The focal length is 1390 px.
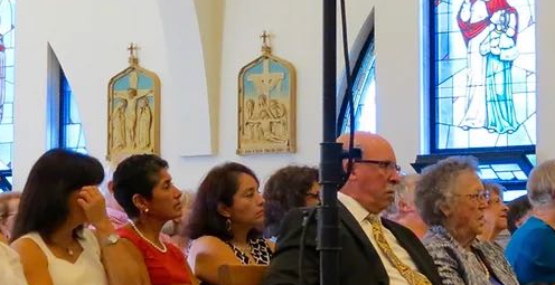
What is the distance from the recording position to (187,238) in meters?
6.40

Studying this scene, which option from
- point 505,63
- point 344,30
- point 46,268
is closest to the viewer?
point 344,30

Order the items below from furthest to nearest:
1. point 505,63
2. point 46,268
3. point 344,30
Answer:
point 505,63
point 46,268
point 344,30

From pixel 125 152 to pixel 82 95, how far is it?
0.92m

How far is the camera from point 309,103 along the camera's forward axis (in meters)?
13.3

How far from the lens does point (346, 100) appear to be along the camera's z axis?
168 inches

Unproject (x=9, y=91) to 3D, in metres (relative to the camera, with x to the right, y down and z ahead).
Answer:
(-2.96, -0.57, 15.31)

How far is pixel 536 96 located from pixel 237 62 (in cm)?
302

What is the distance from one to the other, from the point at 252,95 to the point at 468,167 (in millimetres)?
7587

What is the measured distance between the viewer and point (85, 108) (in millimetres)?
14492

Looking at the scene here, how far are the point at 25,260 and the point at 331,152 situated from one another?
1.84 m

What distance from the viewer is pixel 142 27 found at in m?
14.2

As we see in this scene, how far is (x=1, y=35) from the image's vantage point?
1547 cm

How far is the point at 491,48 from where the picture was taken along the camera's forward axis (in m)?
12.9

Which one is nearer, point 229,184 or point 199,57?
point 229,184

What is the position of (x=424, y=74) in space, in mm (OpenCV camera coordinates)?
(1376, -639, 13056)

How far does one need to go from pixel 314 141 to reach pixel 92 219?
309 inches

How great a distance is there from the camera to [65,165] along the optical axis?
5422mm

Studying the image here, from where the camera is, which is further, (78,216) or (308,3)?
(308,3)

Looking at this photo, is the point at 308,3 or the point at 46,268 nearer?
the point at 46,268

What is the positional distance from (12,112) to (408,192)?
791cm

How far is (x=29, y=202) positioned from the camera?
213 inches

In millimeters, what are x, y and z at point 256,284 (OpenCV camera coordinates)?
(-73, 500, 4915)
